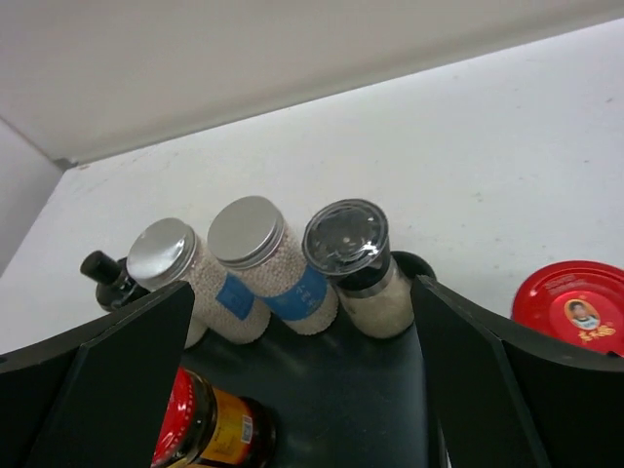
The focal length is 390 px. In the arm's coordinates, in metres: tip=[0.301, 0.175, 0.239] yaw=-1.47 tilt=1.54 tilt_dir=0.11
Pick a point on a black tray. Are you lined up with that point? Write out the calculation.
Black tray: pixel (343, 390)
Going straight down, the gripper lands at: (407, 415)
Error right in the image: about -0.053 m
Error up in the image: about 0.025 m
Image right, in the arm's axes = (cos(yaw), sin(yaw)) = (cos(-1.47), sin(-1.47)) = (0.101, -0.995)
Image up, in the arm's axes = (-sin(yaw), cos(yaw)) = (0.995, 0.101)
Move = error right * image right + error up * image up = -0.053 * (0.101, -0.995) + 0.025 * (0.995, 0.101) = (0.020, 0.055) m
New position = tip + move = (0.301, 0.175) + (0.020, 0.055) = (0.321, 0.230) m
Distance to move = sqrt(0.020^2 + 0.055^2) = 0.059 m
Lined up (within 0.02 m)? 0.059 >= 0.02, so no
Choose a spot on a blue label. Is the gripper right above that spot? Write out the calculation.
Blue label: pixel (235, 296)
Going straight down, the gripper lands at: (407, 415)
Error right in the image: about -0.127 m
Error up in the image: about 0.096 m
Image right, in the arm's axes = (cos(yaw), sin(yaw)) = (cos(-1.47), sin(-1.47)) = (0.101, -0.995)
Image up, in the arm's axes = (-sin(yaw), cos(yaw)) = (0.995, 0.101)
Move = error right * image right + error up * image up = -0.127 * (0.101, -0.995) + 0.096 * (0.995, 0.101) = (0.083, 0.136) m
New position = tip + move = (0.301, 0.175) + (0.083, 0.136) = (0.384, 0.311) m
Distance to move = sqrt(0.083^2 + 0.136^2) = 0.159 m
Lined up (within 0.02 m)? 0.159 >= 0.02, so no
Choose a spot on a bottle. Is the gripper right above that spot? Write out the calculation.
Bottle: pixel (213, 428)
Going straight down, the gripper lands at: (407, 415)
Error right in the image: about -0.115 m
Error up in the image: about -0.020 m
Image right, in the arm's axes = (cos(yaw), sin(yaw)) = (cos(-1.47), sin(-1.47)) = (0.101, -0.995)
Image up, in the arm's axes = (-sin(yaw), cos(yaw)) = (0.995, 0.101)
Move = error right * image right + error up * image up = -0.115 * (0.101, -0.995) + (-0.020) * (0.995, 0.101) = (-0.032, 0.112) m
New position = tip + move = (0.301, 0.175) + (-0.032, 0.112) = (0.269, 0.287) m
Distance to move = sqrt((-0.032)^2 + 0.112^2) = 0.116 m
Lined up (within 0.02 m)? 0.116 >= 0.02, so no
